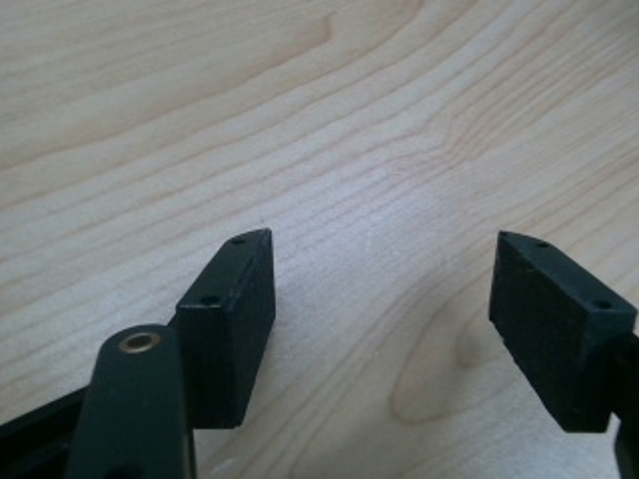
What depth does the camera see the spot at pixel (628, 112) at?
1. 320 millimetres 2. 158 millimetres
2

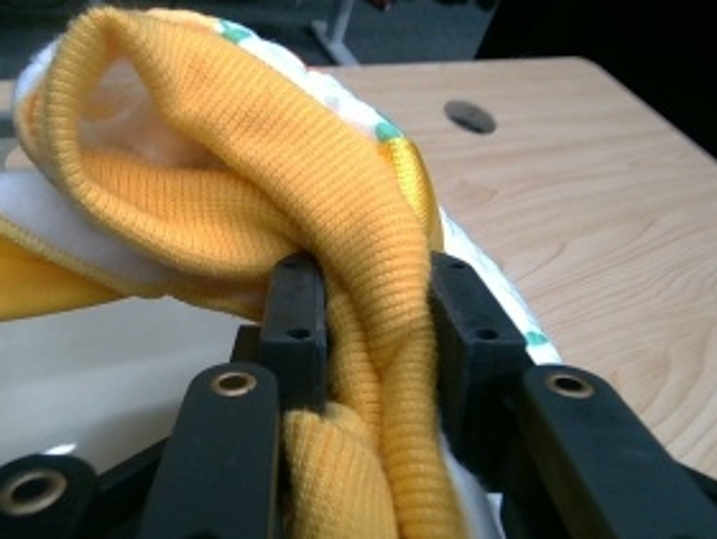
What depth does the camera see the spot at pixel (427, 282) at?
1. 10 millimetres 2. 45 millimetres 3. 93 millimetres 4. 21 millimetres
3

